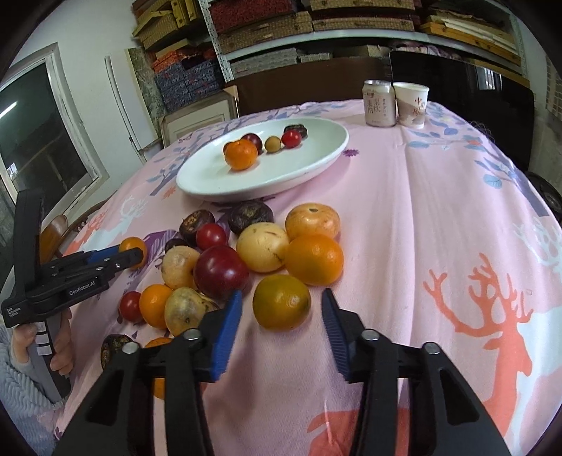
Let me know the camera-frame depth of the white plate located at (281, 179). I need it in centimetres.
19.9 cm
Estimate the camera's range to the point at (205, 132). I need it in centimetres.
56.4 cm
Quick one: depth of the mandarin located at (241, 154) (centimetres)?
27.3 cm
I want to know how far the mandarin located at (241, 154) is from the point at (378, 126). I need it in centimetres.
26.8 cm
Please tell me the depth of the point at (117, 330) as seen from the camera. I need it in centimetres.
15.6 cm
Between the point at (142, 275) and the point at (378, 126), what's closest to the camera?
the point at (142, 275)
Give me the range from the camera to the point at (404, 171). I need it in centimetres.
22.2 cm
